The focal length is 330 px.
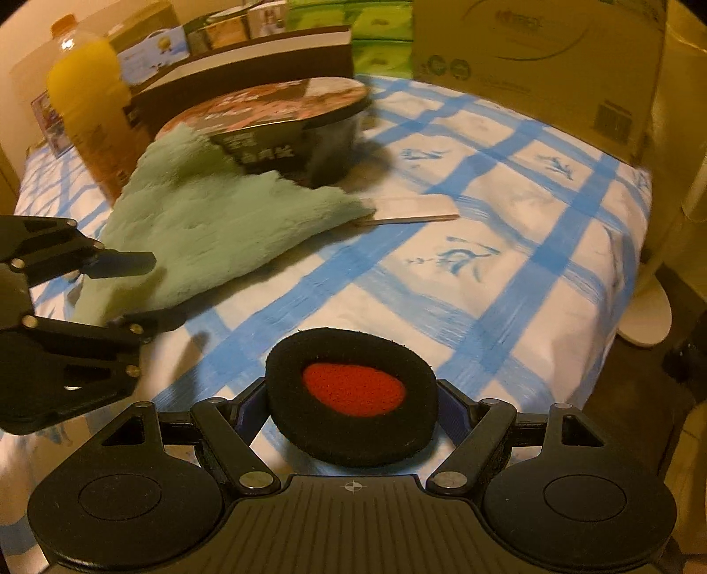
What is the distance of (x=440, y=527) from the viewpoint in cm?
4.8

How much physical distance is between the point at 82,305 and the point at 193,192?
12.9 cm

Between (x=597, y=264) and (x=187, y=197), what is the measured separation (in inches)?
13.44

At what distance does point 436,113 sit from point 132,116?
38.3 centimetres

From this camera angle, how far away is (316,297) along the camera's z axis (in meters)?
0.225

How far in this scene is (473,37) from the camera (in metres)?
0.354

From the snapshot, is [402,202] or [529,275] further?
[402,202]

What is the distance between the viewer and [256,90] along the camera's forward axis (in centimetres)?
28.6

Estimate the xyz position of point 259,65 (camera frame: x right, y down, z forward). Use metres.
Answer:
(-0.105, -0.268, 0.288)

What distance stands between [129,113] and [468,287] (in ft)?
1.240

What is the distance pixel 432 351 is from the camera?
191mm

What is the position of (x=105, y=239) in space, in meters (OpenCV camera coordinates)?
(-0.212, -0.056, 0.220)

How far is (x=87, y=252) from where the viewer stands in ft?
0.490

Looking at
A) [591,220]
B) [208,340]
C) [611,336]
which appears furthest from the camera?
[611,336]

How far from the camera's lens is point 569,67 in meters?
0.283

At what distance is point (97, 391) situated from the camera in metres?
0.111

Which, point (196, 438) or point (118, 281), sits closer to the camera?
point (196, 438)

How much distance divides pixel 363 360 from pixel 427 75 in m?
0.555

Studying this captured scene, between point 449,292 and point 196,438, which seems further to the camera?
point 449,292

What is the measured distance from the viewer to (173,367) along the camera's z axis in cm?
20.1

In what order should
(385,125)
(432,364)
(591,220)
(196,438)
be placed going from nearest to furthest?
(196,438)
(432,364)
(591,220)
(385,125)

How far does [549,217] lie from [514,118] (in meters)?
0.231

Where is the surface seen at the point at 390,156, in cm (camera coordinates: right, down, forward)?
(4.0, -15.9, 32.6)
